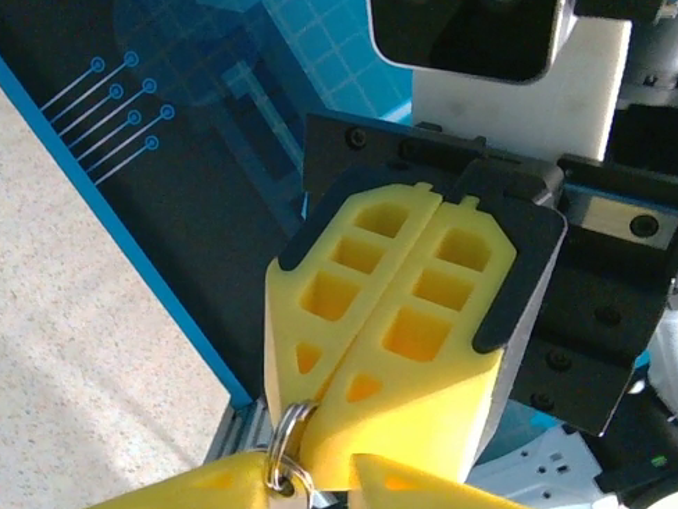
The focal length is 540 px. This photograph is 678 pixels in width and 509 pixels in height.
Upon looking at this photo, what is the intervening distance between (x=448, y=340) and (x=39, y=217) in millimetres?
546

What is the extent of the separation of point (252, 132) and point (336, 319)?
59.3 centimetres

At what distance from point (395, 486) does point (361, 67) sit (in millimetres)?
623

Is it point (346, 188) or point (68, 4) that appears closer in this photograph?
point (346, 188)

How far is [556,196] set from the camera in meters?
0.128

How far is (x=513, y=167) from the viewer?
0.424 feet

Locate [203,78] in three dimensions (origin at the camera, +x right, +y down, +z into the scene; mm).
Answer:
(-165, -213, 655)

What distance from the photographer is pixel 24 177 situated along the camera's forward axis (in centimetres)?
54.8

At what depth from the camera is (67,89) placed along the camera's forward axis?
2.173ft

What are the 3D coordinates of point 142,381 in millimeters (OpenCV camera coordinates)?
(-203, 131, 540)

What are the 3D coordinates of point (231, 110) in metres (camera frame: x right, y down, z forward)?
(-0.132, -0.176, 0.663)

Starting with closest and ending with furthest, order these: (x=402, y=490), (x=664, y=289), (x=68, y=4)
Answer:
(x=402, y=490) < (x=664, y=289) < (x=68, y=4)

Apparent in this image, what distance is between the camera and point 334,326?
10.3 centimetres

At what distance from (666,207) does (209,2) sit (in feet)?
2.030

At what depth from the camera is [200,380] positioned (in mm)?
647

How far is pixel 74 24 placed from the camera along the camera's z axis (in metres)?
0.643

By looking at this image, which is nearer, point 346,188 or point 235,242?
point 346,188

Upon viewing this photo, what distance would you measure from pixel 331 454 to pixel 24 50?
29.17 inches

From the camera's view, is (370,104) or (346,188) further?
(370,104)

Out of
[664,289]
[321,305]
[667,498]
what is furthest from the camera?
[667,498]

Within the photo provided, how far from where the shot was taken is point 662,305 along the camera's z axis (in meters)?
0.132

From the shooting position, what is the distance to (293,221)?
696mm
